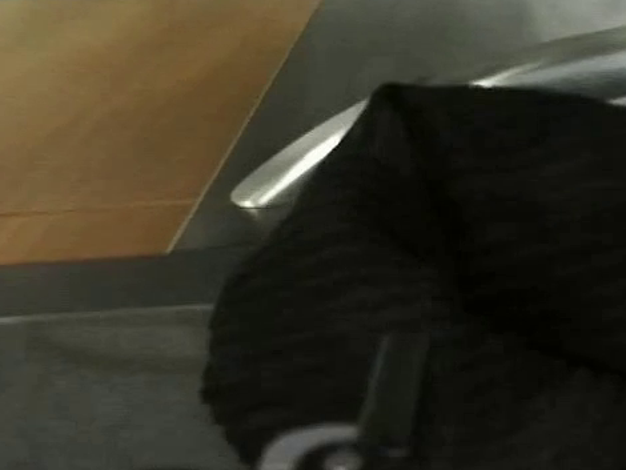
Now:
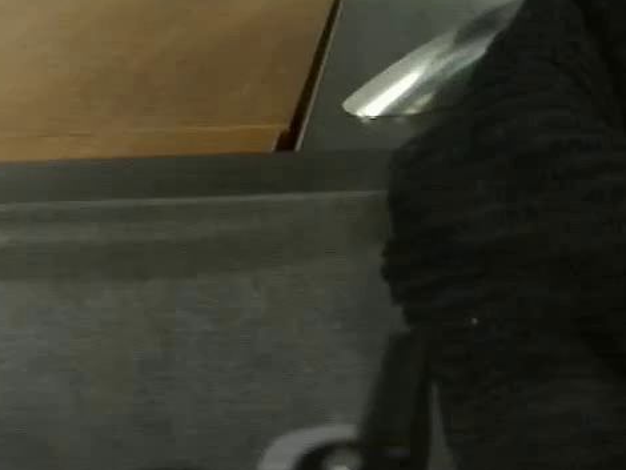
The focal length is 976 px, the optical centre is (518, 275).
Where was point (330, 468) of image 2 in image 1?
on the gripper
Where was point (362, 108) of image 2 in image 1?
[247, 198]
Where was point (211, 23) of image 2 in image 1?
[168, 76]
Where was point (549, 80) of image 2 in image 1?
[355, 209]
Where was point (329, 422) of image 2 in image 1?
out of view
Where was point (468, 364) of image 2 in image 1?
out of view
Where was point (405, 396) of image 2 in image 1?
on the gripper
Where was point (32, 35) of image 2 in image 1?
out of view
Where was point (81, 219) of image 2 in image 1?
out of view
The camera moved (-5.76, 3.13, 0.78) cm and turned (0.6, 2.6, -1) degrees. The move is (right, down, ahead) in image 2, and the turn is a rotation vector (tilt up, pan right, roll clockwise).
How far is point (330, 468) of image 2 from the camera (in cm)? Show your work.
Match in image 1: it moves with the camera, so can't triangulate
Estimated depth ~ 11.3 cm
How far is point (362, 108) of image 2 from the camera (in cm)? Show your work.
Match in image 1: (247, 198)
Lens distortion: small
With the camera's turn undone = (247, 198) rotated by (-0.6, -2.6, 1) degrees = (200, 202)
Parallax in x = 200 - 362 = -162 px
Pixels from centre = 200 - 518 = -318 px
Depth = (focal length * move right - pixels from centre * move ahead) / parallax = (976 * (-5.76) - (-318) * 0.78) / (-162) = (-5621.76 - (-248.04)) / (-162) = -5373.72 / (-162) = 33.2 cm
